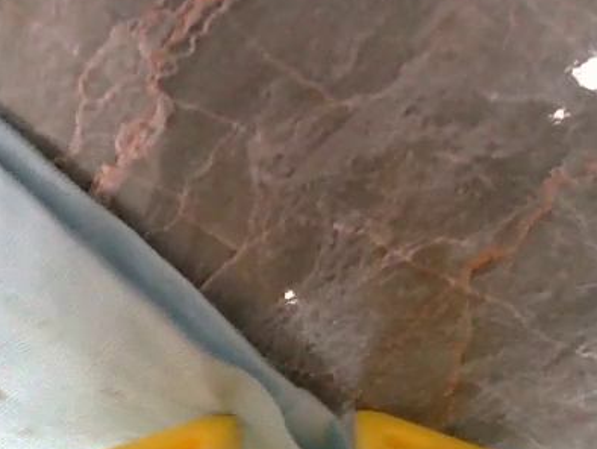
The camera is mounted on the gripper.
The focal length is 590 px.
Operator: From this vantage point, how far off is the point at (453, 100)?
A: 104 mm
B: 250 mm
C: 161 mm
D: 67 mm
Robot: D: 67 mm
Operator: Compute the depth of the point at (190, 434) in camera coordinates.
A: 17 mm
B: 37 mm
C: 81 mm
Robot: C: 81 mm
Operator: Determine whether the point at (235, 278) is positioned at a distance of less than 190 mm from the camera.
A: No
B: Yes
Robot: B: Yes
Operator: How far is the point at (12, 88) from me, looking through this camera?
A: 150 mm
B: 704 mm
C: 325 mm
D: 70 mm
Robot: D: 70 mm
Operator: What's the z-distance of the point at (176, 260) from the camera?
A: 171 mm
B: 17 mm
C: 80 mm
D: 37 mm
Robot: C: 80 mm
